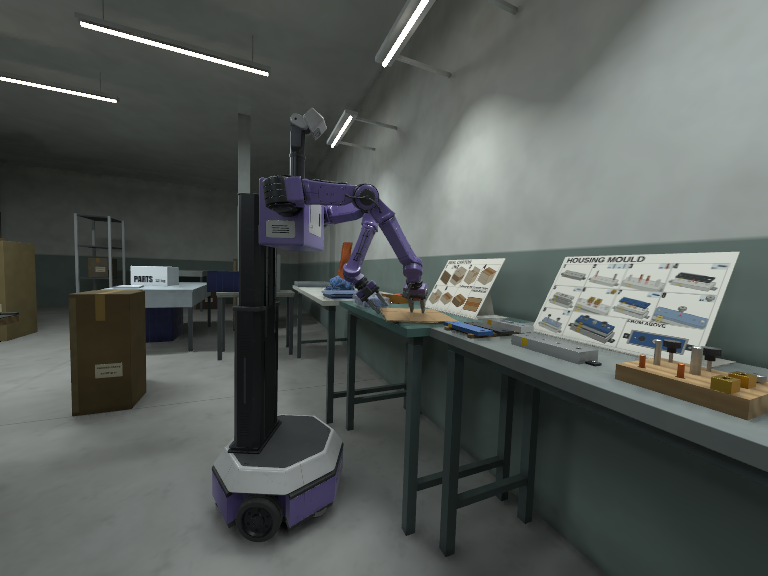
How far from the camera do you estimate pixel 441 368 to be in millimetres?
1886

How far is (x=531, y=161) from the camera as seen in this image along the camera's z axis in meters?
1.279

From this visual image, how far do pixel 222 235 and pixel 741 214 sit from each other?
335.26 inches

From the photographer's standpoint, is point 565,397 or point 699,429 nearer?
point 699,429

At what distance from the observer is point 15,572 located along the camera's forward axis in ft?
3.101

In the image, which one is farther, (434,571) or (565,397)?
(434,571)

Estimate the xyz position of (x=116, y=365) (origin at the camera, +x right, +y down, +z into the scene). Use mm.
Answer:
(-1770, 513, 1969)

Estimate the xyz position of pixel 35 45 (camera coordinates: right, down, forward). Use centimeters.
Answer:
(-311.4, -216.7, 265.8)

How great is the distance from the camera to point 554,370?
617mm

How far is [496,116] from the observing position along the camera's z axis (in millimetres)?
1468

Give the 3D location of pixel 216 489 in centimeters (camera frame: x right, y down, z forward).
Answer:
(-65.7, 79.1, 116.8)

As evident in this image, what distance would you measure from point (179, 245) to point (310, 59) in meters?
6.282

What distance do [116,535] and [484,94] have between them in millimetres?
2469

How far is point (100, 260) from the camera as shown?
531.4 cm

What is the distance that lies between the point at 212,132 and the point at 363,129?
2.503 m

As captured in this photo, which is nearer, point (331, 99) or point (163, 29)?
point (163, 29)

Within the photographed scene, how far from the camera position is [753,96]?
0.709 m

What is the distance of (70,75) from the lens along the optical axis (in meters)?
3.074

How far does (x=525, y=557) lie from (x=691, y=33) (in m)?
1.697

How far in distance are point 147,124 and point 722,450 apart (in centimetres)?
580.2

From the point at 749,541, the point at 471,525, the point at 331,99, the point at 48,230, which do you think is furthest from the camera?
the point at 48,230

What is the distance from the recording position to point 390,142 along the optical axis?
2628 millimetres

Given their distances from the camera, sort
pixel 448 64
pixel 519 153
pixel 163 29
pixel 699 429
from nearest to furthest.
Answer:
pixel 699 429, pixel 519 153, pixel 448 64, pixel 163 29
